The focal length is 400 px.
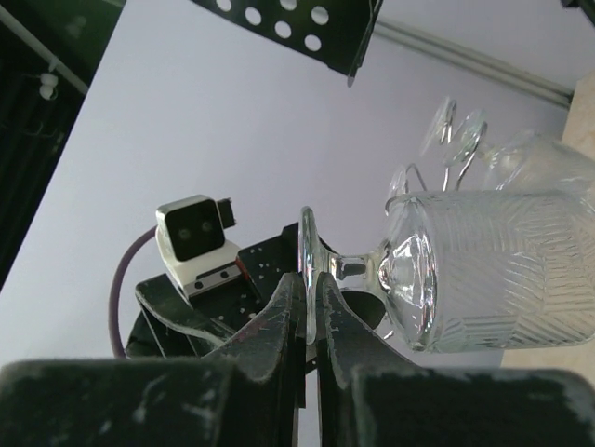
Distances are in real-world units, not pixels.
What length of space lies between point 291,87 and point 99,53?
5.998 feet

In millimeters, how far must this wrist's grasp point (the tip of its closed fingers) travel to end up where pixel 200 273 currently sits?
169

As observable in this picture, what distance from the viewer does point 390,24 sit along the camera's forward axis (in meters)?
0.83

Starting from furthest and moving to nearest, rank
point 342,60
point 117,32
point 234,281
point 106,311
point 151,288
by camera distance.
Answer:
point 117,32, point 106,311, point 342,60, point 234,281, point 151,288

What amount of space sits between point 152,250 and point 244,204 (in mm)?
195

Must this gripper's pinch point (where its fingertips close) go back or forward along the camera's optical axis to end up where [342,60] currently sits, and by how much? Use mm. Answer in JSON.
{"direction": "forward", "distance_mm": 383}

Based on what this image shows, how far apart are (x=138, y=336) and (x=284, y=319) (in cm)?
27.5

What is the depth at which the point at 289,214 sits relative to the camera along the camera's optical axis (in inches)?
31.56

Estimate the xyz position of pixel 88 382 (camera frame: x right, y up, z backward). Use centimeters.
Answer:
(-1.7, -1.3, -3.3)

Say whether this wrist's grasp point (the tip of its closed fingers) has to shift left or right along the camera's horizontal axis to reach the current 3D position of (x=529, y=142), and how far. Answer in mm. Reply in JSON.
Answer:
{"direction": "right", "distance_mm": 182}

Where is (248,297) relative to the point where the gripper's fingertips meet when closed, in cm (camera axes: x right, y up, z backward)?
(-4.0, -3.2, -14.8)

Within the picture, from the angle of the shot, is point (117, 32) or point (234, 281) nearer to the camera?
point (234, 281)

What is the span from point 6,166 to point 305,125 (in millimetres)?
2102

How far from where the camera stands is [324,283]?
127 mm

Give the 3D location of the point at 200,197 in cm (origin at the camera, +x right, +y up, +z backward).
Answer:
(-7.4, 2.0, -31.5)

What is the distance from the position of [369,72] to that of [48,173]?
7.694ft

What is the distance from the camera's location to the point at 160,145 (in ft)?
2.65

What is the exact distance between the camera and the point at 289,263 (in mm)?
304

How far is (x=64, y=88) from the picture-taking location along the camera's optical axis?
2358 mm

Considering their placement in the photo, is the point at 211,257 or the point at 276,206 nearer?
the point at 211,257

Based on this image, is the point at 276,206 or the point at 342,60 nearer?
the point at 342,60

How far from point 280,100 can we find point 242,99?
7.7cm

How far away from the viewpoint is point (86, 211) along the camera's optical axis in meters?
0.79

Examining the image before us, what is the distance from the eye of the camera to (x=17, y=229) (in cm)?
242.1

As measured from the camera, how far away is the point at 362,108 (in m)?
0.83

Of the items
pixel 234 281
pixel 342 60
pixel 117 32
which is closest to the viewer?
pixel 234 281

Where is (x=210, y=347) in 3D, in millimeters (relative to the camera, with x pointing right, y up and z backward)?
(-47, -68, -222)
